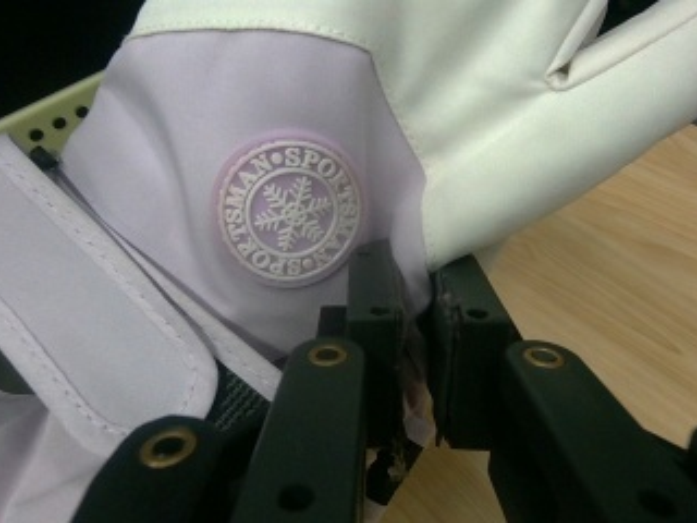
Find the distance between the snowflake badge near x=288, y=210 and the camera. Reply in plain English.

In camera coordinates, the snowflake badge near x=288, y=210 has a depth of 90 millimeters.

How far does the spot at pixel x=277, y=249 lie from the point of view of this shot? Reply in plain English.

From the lens, the spot at pixel x=277, y=249 is about 90 millimeters away.

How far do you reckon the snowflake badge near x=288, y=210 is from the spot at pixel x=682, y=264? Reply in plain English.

A string stretched from the snowflake badge near x=288, y=210 to the spot at pixel x=682, y=264 would measure 292 millimeters.

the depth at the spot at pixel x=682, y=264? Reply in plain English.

In this image, the depth of the spot at pixel x=682, y=264 is roughly 284 millimeters.

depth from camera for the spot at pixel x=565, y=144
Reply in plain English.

In this image, the depth of the spot at pixel x=565, y=144 is roughly 87 millimeters.

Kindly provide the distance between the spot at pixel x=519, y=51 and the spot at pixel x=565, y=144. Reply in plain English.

The distance from the spot at pixel x=519, y=51 to the spot at pixel x=565, y=144 is 19 millimeters.

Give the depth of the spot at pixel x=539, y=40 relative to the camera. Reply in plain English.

In this image, the depth of the spot at pixel x=539, y=40 is roughly 85 millimeters.

